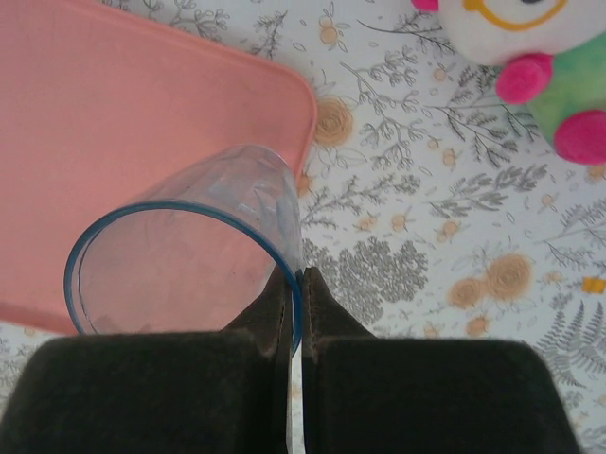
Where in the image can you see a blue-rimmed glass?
[189,251]

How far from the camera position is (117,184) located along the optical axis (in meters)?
0.302

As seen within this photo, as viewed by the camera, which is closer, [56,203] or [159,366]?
[159,366]

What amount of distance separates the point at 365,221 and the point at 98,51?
0.248 metres

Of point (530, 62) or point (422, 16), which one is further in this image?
point (422, 16)

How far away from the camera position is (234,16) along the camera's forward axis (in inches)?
10.94

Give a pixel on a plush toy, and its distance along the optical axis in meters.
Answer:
(530,57), 0.244 meters

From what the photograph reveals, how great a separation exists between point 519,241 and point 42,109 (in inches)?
16.35

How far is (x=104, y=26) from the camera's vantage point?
27.2cm

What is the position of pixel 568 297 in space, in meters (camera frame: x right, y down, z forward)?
(0.254, 0.070, 0.356)

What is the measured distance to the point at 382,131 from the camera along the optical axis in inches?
12.04

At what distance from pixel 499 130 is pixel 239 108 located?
0.216m

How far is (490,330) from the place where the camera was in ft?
1.182

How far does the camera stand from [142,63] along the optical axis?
280mm

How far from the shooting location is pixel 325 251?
0.330 m

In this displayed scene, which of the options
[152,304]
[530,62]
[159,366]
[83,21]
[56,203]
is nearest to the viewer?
[159,366]

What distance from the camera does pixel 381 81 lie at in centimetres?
29.6

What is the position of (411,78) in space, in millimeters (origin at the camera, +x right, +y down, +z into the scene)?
(85, -117, 296)

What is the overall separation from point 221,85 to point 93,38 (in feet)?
0.322

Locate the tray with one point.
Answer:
[114, 132]
